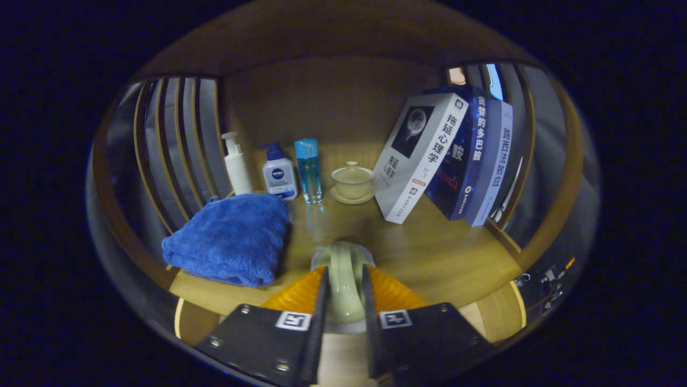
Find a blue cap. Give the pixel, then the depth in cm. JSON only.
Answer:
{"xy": [307, 148], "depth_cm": 27.6}

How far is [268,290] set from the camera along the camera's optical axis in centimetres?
16.5

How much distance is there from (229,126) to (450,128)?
0.44 metres

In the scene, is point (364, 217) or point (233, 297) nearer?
point (233, 297)

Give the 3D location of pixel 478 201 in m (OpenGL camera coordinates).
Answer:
(0.217, -0.001, -0.231)

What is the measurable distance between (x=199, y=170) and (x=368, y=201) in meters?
0.35

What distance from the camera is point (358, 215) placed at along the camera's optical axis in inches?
11.98

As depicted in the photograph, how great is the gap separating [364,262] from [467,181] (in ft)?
0.70

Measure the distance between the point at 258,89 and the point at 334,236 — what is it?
0.38 m

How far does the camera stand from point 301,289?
101 mm

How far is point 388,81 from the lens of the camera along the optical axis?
11.32 inches

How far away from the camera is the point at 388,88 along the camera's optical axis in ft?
0.98

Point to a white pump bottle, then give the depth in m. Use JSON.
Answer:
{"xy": [236, 163], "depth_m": 0.295}

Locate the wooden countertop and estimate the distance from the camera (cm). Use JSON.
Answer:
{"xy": [429, 252], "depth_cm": 21.4}

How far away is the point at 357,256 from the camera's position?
0.15 metres

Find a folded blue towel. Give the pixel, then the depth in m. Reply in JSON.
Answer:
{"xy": [231, 239], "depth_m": 0.166}

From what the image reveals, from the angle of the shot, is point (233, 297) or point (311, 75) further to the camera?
point (311, 75)

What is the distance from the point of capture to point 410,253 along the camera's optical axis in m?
0.22

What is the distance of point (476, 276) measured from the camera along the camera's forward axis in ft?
0.53

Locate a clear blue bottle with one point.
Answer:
[308,171]

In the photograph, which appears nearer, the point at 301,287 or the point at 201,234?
the point at 301,287

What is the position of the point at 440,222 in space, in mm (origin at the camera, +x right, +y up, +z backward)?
(162, -43, -271)
